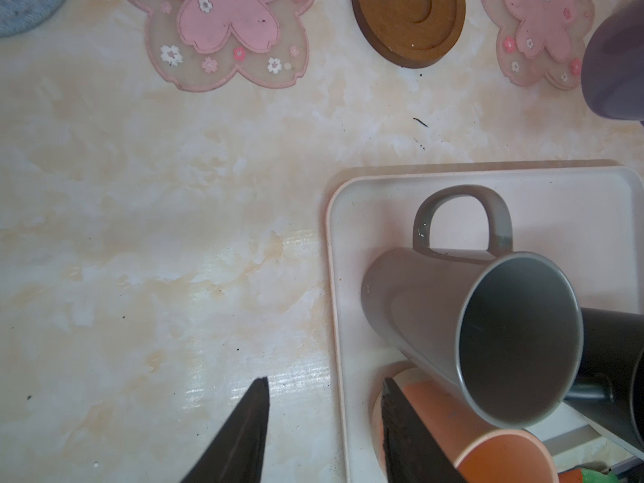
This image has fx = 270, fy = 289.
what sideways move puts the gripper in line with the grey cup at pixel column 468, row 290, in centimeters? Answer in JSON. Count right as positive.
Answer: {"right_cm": 6.6}
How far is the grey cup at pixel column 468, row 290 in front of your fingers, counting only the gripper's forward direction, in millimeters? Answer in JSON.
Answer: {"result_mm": 38}
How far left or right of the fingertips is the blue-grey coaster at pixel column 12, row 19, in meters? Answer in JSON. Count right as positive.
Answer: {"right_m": -0.198}
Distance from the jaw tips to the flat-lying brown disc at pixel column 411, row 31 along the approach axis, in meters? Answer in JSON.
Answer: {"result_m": 0.229}
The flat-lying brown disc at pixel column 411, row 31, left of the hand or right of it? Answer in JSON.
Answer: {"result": "right"}
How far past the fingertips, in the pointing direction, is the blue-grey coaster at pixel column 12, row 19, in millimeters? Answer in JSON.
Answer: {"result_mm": 148}
